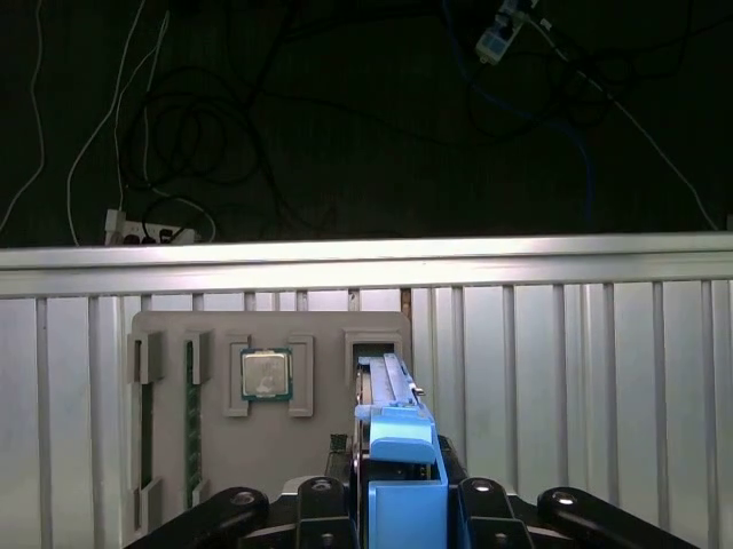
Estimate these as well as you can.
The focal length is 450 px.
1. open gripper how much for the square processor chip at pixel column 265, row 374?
Roughly 3.6 cm.
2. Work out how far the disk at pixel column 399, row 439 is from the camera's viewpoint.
Roughly 12.8 cm.
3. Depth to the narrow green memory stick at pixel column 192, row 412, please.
Roughly 32.4 cm.
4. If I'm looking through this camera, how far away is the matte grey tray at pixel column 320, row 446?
Maybe 33.8 cm.
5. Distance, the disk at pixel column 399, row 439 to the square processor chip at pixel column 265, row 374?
roughly 21.6 cm
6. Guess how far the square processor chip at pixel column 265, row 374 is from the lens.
It's 32.6 cm away.
